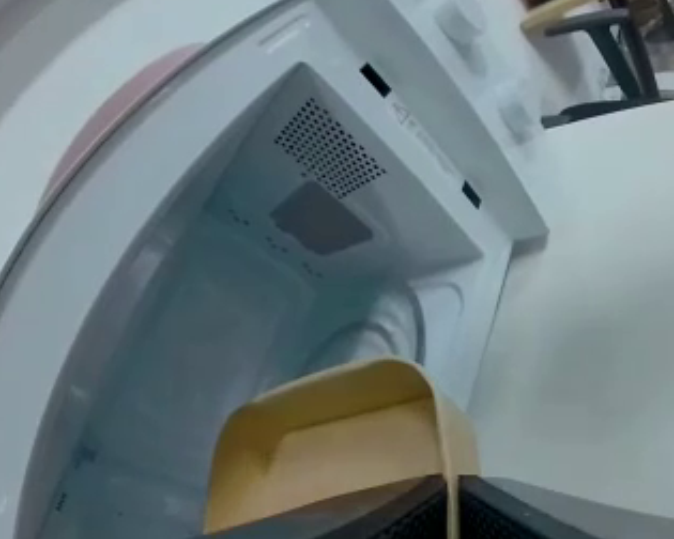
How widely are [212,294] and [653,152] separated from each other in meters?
0.471

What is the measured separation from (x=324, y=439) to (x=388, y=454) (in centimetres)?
4.5

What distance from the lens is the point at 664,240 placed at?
148 millimetres

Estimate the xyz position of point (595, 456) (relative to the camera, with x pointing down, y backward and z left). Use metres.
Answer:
(0.103, -0.118, -0.135)

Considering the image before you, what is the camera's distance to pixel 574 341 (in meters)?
0.169

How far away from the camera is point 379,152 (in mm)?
193

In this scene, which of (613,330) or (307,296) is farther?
(307,296)

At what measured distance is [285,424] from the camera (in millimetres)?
188

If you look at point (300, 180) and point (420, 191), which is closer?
point (420, 191)

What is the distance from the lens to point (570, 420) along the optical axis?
143 millimetres

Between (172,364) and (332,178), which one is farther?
(172,364)

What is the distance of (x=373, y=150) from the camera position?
0.194 m

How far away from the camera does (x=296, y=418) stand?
7.13 inches

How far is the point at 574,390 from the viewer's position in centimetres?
15.1

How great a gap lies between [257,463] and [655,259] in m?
0.299

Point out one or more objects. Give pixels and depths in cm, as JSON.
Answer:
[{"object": "white table", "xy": [666, 343], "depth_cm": 11.7}]

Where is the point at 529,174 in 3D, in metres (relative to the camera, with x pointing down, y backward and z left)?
(-0.077, -0.210, -0.138)

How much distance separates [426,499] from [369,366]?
0.215 feet
